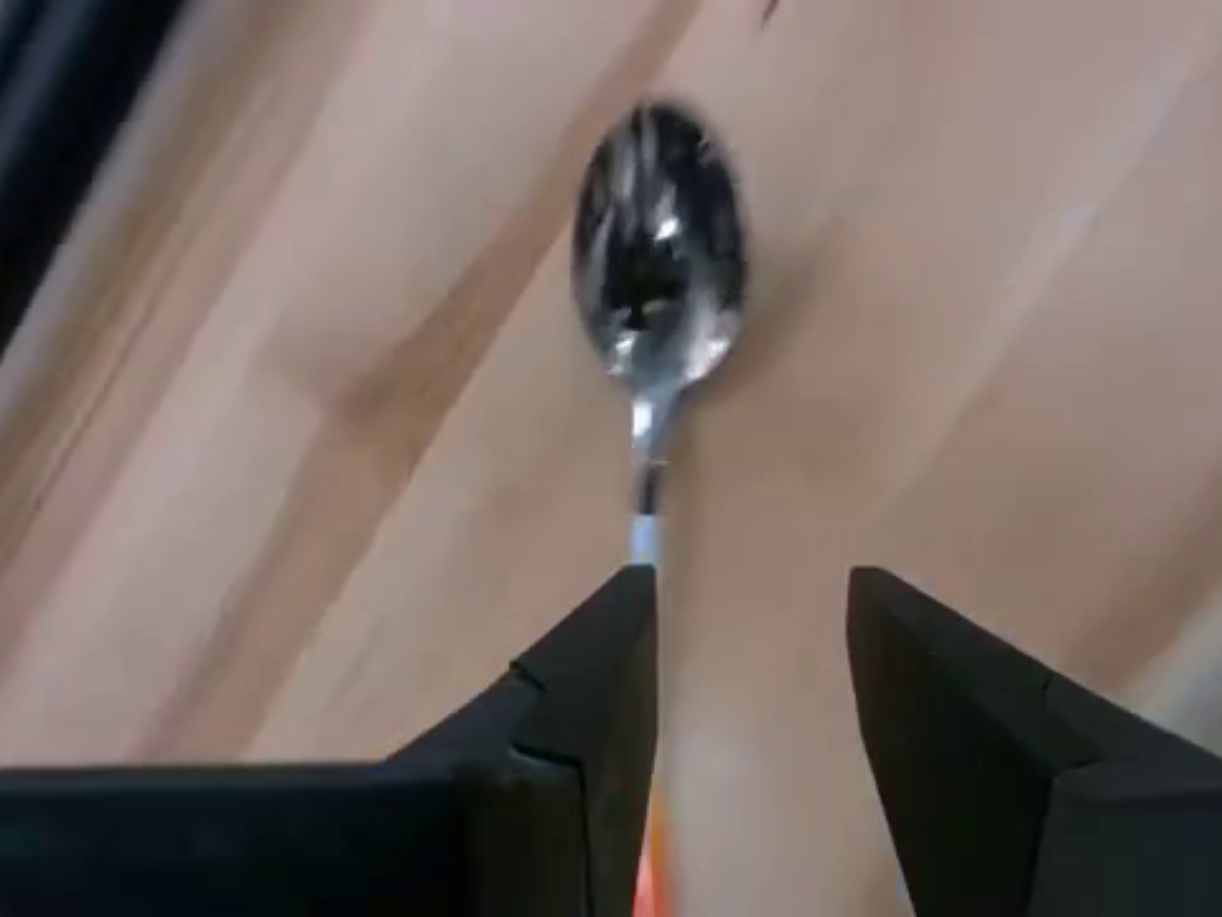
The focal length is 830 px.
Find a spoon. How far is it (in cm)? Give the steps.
Location: (660, 243)
Endpoints: (659, 100), (659, 464)
Size in the image = 464 − 100 = 364 px
True size ≈ 7.1 cm
Depth = focal length × true size / size in the image = 830 × 7.1 / 364 = 16.2 cm
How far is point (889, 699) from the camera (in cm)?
8.9
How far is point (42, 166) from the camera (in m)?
0.18
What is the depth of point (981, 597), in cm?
16.9
